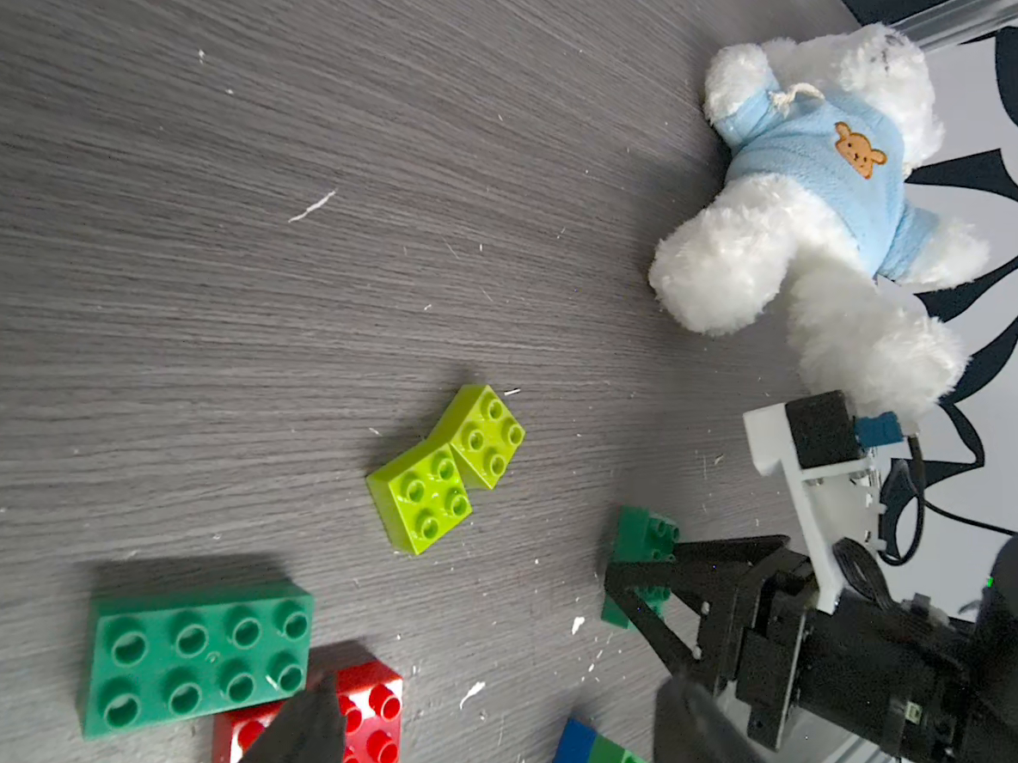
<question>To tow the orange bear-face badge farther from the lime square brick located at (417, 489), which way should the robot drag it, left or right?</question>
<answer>right</answer>
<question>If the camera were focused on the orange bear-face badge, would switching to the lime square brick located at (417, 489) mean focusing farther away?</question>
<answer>no</answer>
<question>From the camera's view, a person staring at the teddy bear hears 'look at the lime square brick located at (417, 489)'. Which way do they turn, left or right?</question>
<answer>left</answer>
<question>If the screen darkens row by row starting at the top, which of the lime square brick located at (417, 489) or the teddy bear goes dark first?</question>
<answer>the teddy bear</answer>
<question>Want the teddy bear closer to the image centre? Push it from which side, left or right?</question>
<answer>right</answer>
